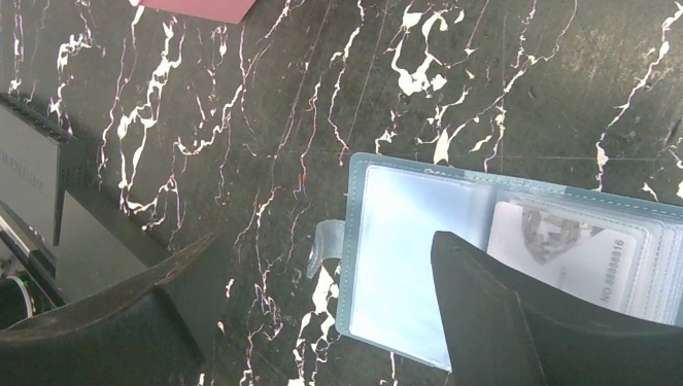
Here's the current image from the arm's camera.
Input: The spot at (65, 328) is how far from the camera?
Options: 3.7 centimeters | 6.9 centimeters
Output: 6.9 centimeters
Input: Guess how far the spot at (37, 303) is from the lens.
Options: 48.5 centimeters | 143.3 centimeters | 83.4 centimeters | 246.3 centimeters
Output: 48.5 centimeters
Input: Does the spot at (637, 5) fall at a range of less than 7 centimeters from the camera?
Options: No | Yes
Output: No
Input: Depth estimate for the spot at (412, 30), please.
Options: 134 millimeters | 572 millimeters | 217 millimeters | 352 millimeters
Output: 217 millimeters
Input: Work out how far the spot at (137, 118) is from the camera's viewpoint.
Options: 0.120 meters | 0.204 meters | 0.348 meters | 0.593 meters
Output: 0.348 meters
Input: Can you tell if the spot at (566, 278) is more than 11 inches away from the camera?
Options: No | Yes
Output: No
